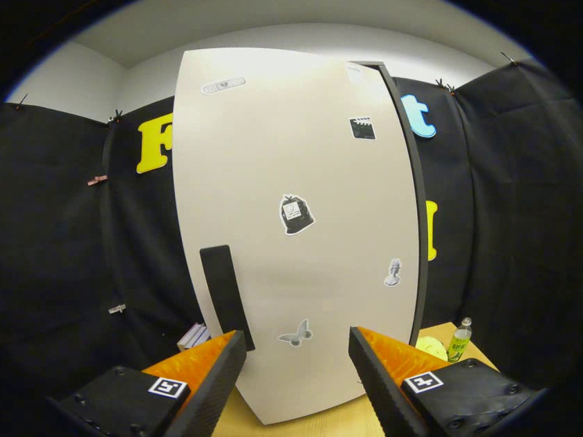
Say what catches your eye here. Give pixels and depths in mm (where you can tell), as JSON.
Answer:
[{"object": "tall white shoe cabinet", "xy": [295, 186], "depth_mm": 298}, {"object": "long black handle", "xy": [225, 294]}, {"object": "small green bottle", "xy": [458, 341], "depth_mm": 437}]

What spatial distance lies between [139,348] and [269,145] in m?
1.194

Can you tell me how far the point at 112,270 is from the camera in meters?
0.776

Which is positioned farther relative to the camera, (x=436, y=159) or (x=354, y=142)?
(x=436, y=159)

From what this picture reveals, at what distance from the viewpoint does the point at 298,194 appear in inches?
11.76

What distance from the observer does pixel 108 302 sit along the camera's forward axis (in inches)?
28.27

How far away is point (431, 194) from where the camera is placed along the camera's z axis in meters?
0.843

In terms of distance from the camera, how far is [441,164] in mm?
832

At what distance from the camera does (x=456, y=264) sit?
849 mm

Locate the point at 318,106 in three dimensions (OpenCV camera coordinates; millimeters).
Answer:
(39, -194, 302)

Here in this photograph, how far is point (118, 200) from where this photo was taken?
812 mm

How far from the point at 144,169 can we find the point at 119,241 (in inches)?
15.10

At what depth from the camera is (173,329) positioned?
81.9cm

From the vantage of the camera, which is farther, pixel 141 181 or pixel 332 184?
pixel 141 181

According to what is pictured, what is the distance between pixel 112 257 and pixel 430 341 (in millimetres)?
1334

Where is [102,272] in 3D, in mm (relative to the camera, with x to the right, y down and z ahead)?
(-873, 254, 739)

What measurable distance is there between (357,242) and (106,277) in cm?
107.6

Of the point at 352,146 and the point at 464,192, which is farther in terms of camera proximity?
the point at 464,192
